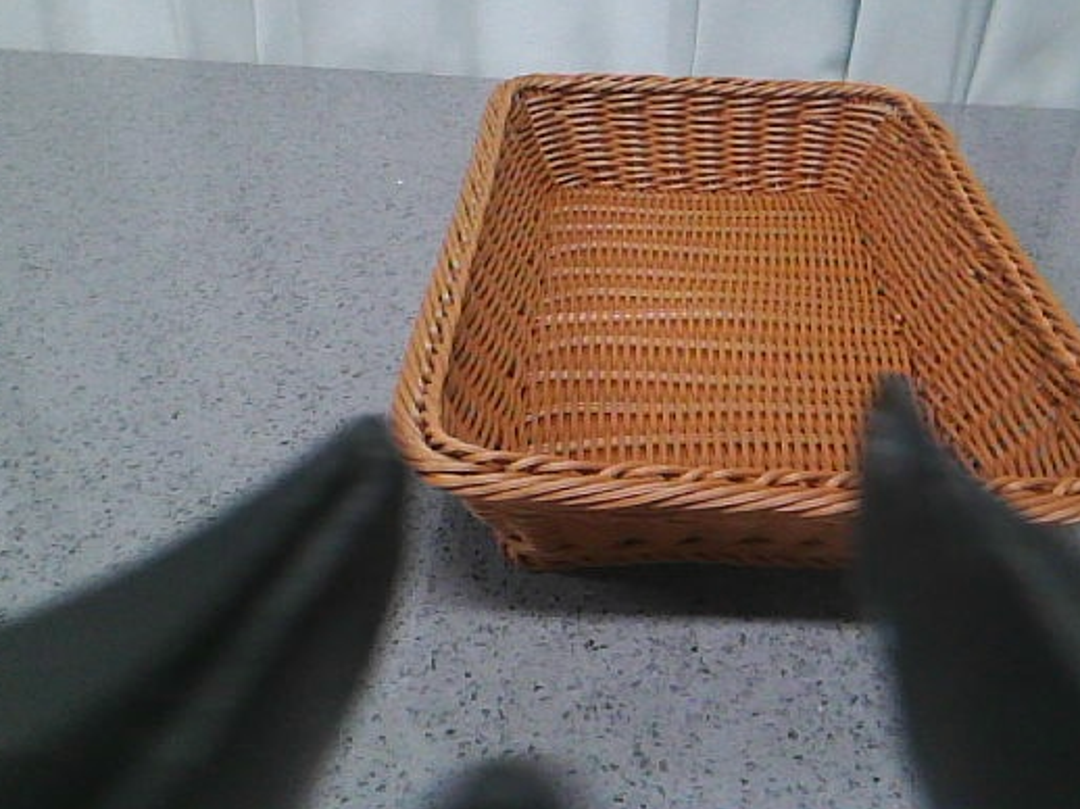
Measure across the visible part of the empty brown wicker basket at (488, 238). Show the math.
Actual size ≈ 24.4 cm
Edge pixels: (418, 321), (1072, 321)
Size in pixels = 1072 − 418 = 654 px
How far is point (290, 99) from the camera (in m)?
0.700
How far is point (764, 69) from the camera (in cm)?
76.3
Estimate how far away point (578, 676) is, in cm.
31.7
